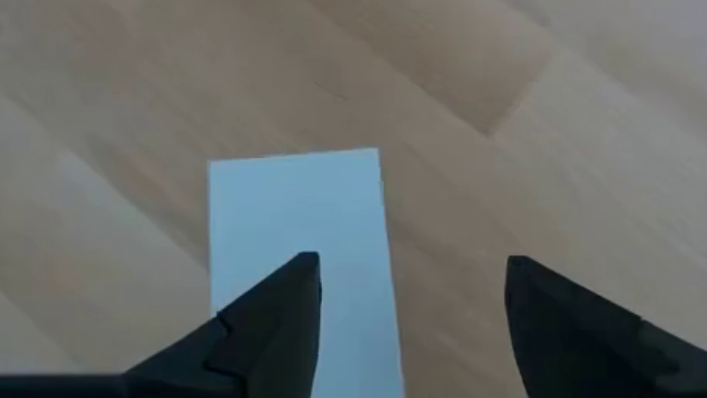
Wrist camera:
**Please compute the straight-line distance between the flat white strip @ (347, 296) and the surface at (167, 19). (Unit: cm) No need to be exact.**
Straight line: 11 cm.

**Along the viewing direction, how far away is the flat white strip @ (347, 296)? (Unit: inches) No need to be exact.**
It's roughly 6 in from the lens.

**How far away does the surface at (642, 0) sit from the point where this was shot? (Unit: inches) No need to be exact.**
It's 7 in away.

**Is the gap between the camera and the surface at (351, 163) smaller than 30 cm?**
Yes.

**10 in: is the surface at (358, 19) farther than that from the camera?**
No.

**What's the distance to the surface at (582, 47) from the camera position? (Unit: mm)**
Estimated at 167 mm.

